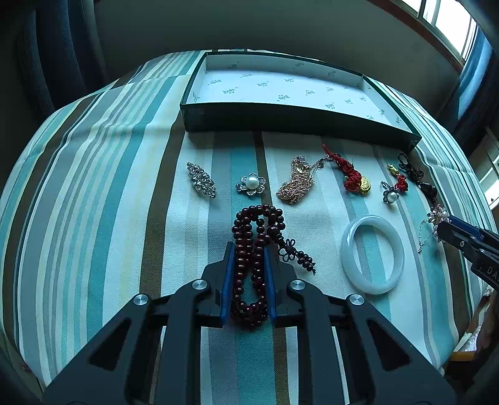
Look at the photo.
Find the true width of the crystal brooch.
1.6 centimeters
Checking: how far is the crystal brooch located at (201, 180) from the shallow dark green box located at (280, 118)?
10.1 centimeters
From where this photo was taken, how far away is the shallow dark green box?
17.9 centimeters
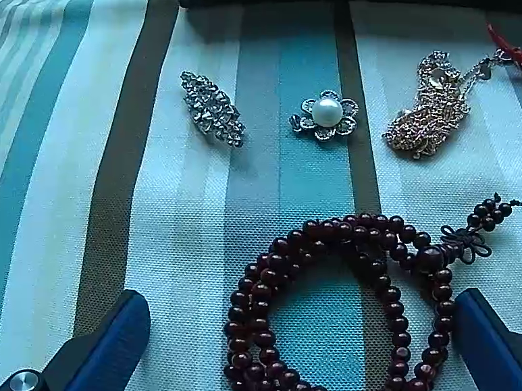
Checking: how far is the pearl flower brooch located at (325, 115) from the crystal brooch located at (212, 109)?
4.1 centimeters
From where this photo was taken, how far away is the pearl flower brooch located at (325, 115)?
14.4 centimeters
